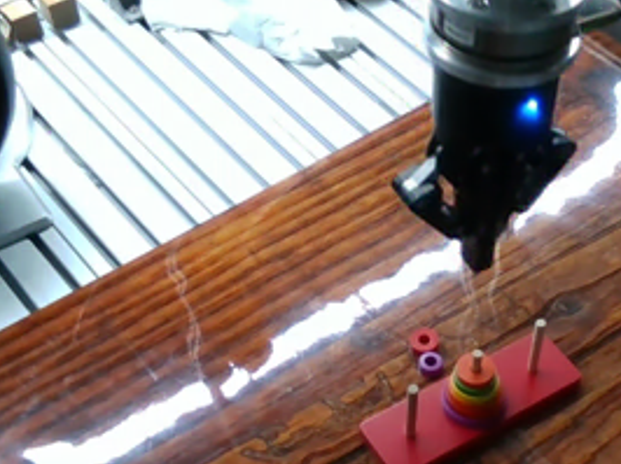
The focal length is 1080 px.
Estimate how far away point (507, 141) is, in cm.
61.9
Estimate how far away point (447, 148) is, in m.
0.64
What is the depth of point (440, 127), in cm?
63.4
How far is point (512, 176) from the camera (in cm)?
67.1
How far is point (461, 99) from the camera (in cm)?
60.7
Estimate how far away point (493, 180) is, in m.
0.67
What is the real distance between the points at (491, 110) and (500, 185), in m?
0.09
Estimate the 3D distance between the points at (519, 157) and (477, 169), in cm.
2.8
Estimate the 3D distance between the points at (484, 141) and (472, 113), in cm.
1.9
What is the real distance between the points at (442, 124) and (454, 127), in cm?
1.1
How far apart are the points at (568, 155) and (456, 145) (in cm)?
9.1
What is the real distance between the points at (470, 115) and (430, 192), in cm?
6.4
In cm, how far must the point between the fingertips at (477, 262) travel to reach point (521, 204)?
5.9
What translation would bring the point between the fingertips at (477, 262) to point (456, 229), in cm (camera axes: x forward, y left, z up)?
-5.6, 1.6, 1.6
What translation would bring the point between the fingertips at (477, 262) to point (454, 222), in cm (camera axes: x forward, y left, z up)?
-6.1, 1.7, 2.0
